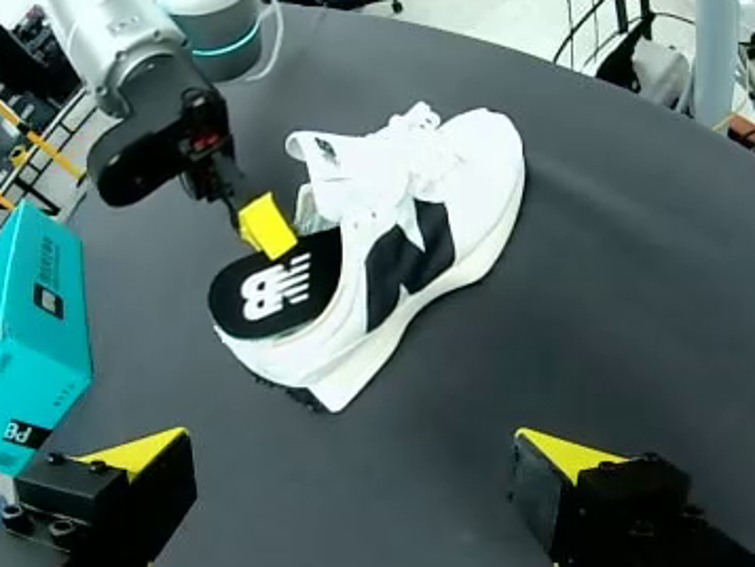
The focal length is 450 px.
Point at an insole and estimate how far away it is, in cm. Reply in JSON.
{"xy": [261, 299], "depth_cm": 28.8}
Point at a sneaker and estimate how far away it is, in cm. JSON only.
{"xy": [407, 210], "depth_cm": 30.9}
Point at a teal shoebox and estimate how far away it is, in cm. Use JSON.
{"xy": [22, 364], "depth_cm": 45.1}
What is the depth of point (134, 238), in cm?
66.2
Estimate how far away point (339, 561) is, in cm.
27.5
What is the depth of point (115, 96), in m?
0.307
